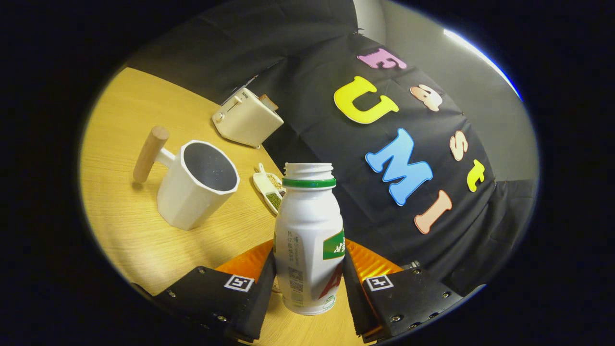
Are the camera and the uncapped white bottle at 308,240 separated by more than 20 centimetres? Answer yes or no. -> no
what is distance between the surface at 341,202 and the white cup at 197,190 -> I get 67.0 centimetres.
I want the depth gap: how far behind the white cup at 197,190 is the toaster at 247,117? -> 27.2 centimetres.
